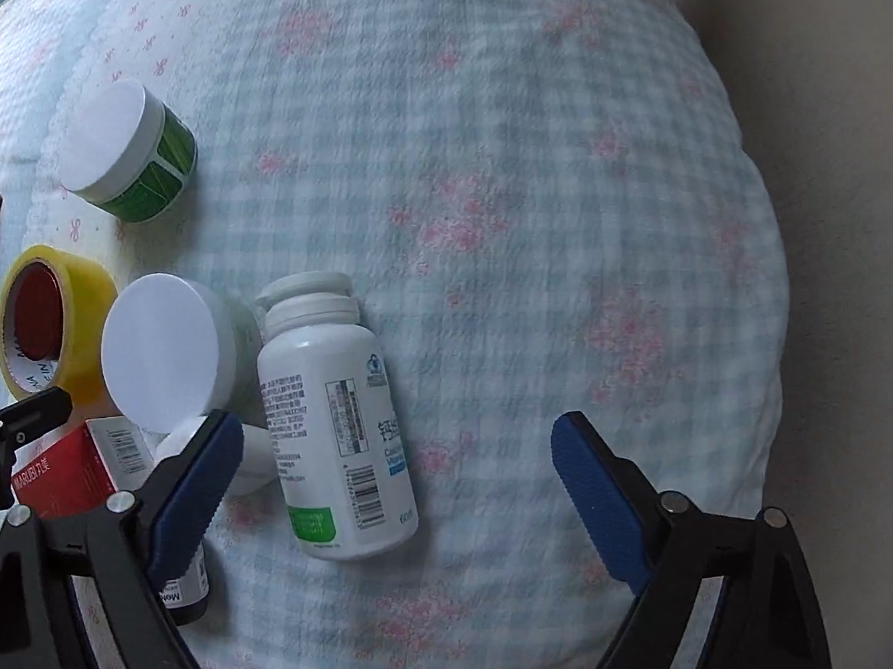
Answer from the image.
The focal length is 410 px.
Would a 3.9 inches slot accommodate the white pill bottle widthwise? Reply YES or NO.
YES
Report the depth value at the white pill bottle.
5.4 inches
